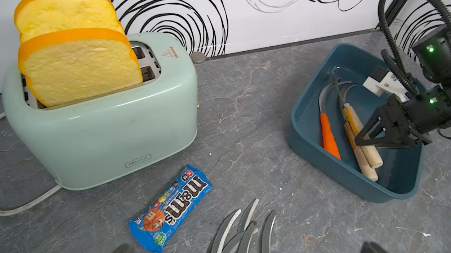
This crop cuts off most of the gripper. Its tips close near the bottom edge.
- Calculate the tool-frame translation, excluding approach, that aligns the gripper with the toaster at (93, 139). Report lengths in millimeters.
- 187 mm left; 71 mm down
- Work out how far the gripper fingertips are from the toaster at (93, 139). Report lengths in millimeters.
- 277 mm
